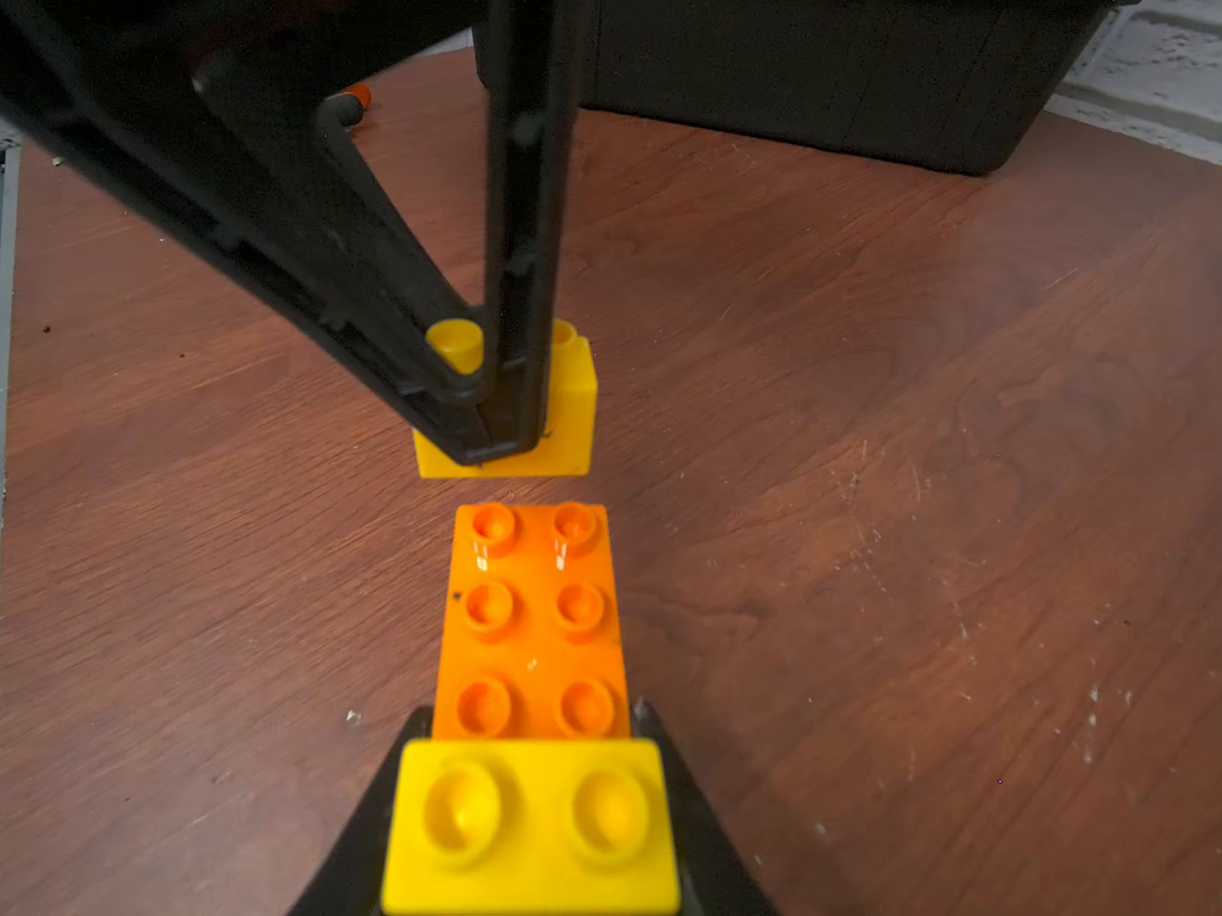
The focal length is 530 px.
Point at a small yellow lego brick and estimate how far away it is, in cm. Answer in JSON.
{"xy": [529, 826], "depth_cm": 6.1}
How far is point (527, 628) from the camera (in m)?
0.088
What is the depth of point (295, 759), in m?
0.133
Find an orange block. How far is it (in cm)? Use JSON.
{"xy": [529, 663], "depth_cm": 8.4}
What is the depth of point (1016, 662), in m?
0.147
